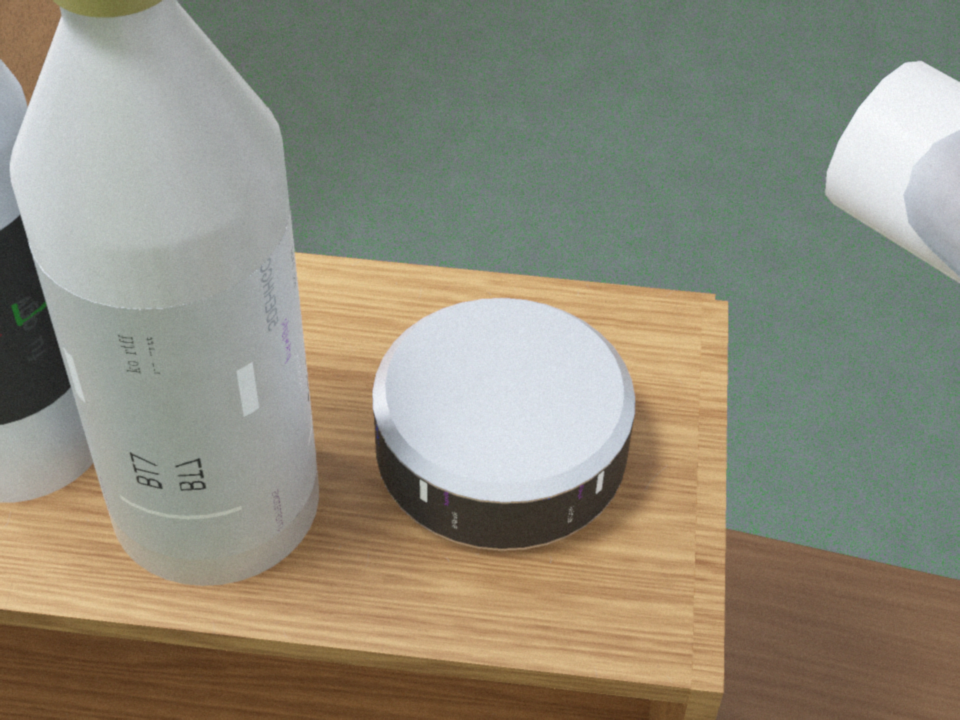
The scene depth at the can at (502, 423) is 47 centimetres.
The camera is separated from the point at (593, 298) by 55 centimetres.
Looking through the camera, the point at (83, 458) is about 49 centimetres away.
Along the depth axis, the point at (857, 198) lies beyond the point at (695, 640) by 8 centimetres.
A string stretched from the point at (593, 298) to the can at (502, 423) would measure 10 centimetres.
